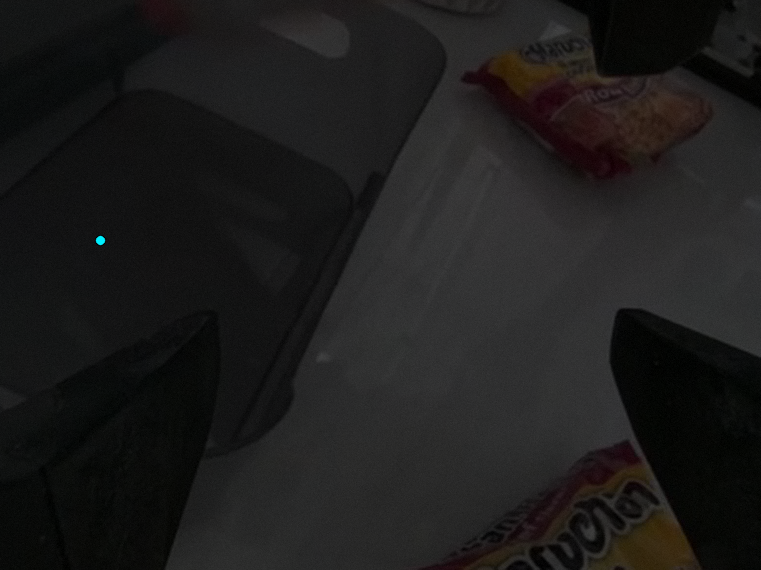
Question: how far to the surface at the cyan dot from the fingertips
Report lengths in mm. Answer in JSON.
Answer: {"estimate_mm": 166}

